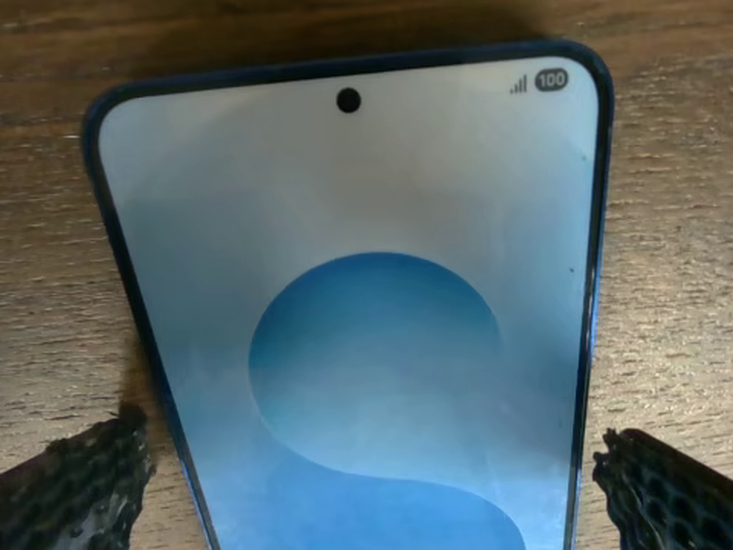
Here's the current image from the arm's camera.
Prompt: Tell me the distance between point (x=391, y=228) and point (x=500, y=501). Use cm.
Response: I get 6.1 centimeters.

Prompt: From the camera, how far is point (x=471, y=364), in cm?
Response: Maybe 8.5 centimeters.

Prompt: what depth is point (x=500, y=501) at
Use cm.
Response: 9.8 centimeters from the camera.

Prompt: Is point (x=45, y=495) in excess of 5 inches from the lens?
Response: No

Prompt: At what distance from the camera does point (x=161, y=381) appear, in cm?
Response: Close to 8.5 centimeters.

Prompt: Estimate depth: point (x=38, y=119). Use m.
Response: I'd say 0.077 meters.

